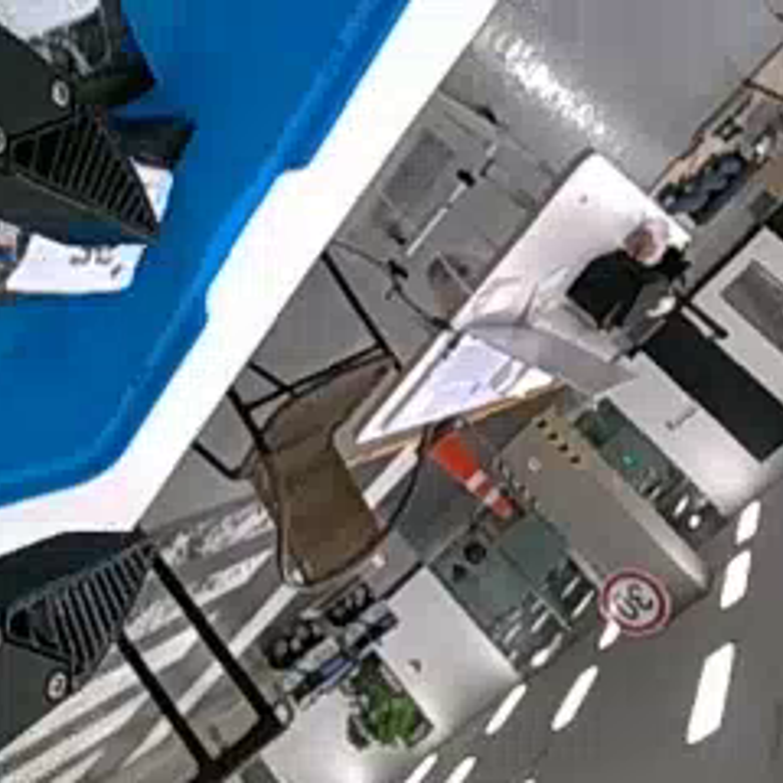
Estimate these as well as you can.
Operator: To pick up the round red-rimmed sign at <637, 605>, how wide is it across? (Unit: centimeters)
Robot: 44
